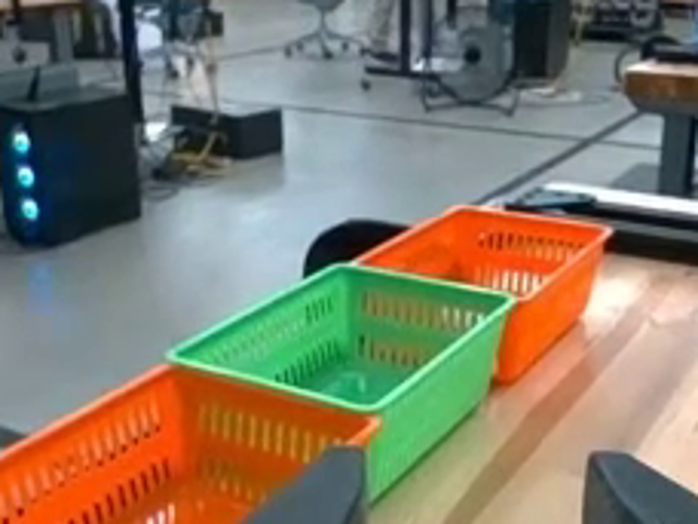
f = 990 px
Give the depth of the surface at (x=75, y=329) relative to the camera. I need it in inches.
109.1 in
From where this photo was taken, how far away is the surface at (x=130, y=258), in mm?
3307 mm
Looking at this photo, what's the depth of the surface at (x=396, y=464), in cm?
43.6 cm
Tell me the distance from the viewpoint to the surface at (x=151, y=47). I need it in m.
5.294 m
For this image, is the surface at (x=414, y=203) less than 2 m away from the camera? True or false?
false
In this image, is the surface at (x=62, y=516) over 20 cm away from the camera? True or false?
true
